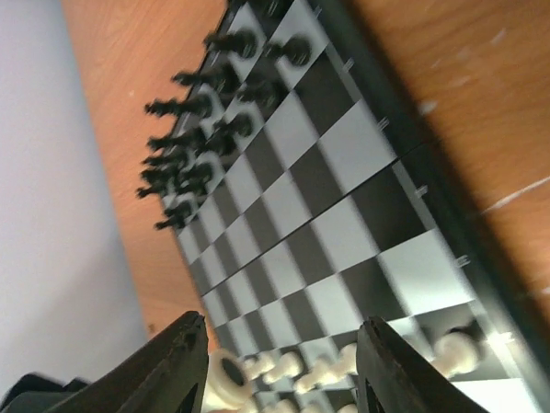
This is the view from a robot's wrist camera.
Please give distance of the spot at pixel x=396, y=174 from the spot at pixel x=349, y=320. [mm] Number only. -> 88
Please give distance of the spot at pixel x=226, y=60 from the spot at pixel x=449, y=361. [mm] Number only. -> 206
Please give distance of the spot at pixel x=426, y=68 from the spot at pixel x=79, y=258. [mm] Number only. -> 628
Estimate the camera's range to the spot at pixel x=396, y=174. [mm] Number only. -> 153
Of the spot at pixel x=449, y=361 and the spot at pixel x=226, y=60, which one is farther from the camera? -> spot at pixel x=226, y=60
Need depth of the spot at pixel x=79, y=258 from the camera. [mm] Number only. -> 614
Figure out whether the spot at pixel x=86, y=80 or the spot at pixel x=349, y=320 is nearer the camera. -> spot at pixel x=349, y=320
How much distance separates the camera from the spot at pixel x=426, y=68 (mm)? Number only. -> 149
